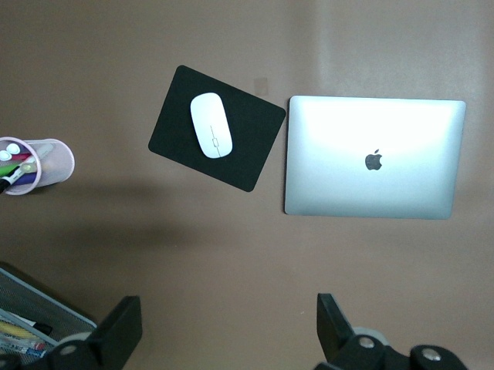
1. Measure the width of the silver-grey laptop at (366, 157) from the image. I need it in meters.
~0.210 meters
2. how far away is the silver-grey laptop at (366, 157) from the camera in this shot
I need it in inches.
~20.8 inches
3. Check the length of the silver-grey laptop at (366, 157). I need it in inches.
~12.0 inches
